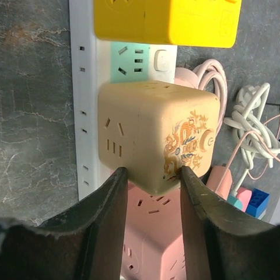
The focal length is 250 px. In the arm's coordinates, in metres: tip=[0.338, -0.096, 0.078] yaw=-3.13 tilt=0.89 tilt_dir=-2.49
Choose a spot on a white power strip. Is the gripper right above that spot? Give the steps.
White power strip: pixel (85, 87)
Going straight down, the gripper lands at: (152, 172)
Gap right in the image ≈ -0.007 m
Gap up in the image ≈ 0.044 m
Image right, in the arm's axes = (cos(yaw), sin(yaw)) = (cos(-3.13), sin(-3.13)) = (-1.000, -0.012)
Image up, in the arm's axes = (-sin(yaw), cos(yaw)) = (0.012, -1.000)
Move = gap right · image right + gap up · image up = -0.007 · (-1.000, -0.012) + 0.044 · (0.012, -1.000) = (0.008, -0.044) m
Target = tip + move = (0.338, -0.096) + (0.008, -0.044) = (0.346, -0.140) m
Length of the move = √(0.008² + (-0.044)²) = 0.045 m
Lined up (within 0.02 m)? 0.045 ≥ 0.02, so no
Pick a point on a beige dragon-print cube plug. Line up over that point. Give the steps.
Beige dragon-print cube plug: pixel (154, 128)
Going straight down, the gripper lands at: (152, 172)
Gap right in the image ≈ -0.008 m
Gap up in the image ≈ 0.032 m
Image right, in the arm's axes = (cos(yaw), sin(yaw)) = (cos(-3.13), sin(-3.13)) = (-1.000, -0.012)
Image up, in the arm's axes = (-sin(yaw), cos(yaw)) = (0.012, -1.000)
Move = gap right · image right + gap up · image up = -0.008 · (-1.000, -0.012) + 0.032 · (0.012, -1.000) = (0.008, -0.032) m
Target = tip + move = (0.338, -0.096) + (0.008, -0.032) = (0.346, -0.128) m
Length of the move = √(0.008² + (-0.032)²) = 0.033 m
Lined up before the move (within 0.02 m)? 0.033 ≥ 0.02, so no
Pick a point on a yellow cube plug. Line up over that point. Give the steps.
Yellow cube plug: pixel (167, 20)
Going straight down, the gripper lands at: (152, 172)
Gap right in the image ≈ -0.004 m
Gap up in the image ≈ 0.080 m
Image right, in the arm's axes = (cos(yaw), sin(yaw)) = (cos(-3.13), sin(-3.13)) = (-1.000, -0.012)
Image up, in the arm's axes = (-sin(yaw), cos(yaw)) = (0.012, -1.000)
Move = gap right · image right + gap up · image up = -0.004 · (-1.000, -0.012) + 0.080 · (0.012, -1.000) = (0.005, -0.080) m
Target = tip + move = (0.338, -0.096) + (0.005, -0.080) = (0.343, -0.176) m
Length of the move = √(0.005² + (-0.080)²) = 0.080 m
Lined up before the move (within 0.02 m)? 0.080 ≥ 0.02, so no
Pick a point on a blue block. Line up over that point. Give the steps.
Blue block: pixel (257, 203)
Going straight down, the gripper lands at: (152, 172)
Gap right in the image ≈ 0.365 m
Gap up in the image ≈ -0.250 m
Image right, in the arm's axes = (cos(yaw), sin(yaw)) = (cos(-3.13), sin(-3.13)) = (-1.000, -0.012)
Image up, in the arm's axes = (-sin(yaw), cos(yaw)) = (0.012, -1.000)
Move = gap right · image right + gap up · image up = 0.365 · (-1.000, -0.012) + (-0.250) · (0.012, -1.000) = (-0.368, 0.246) m
Target = tip + move = (0.338, -0.096) + (-0.368, 0.246) = (-0.030, 0.150) m
Length of the move = √((-0.368)² + 0.246²) = 0.443 m
Lined up before the move (within 0.02 m)? 0.443 ≥ 0.02, so no
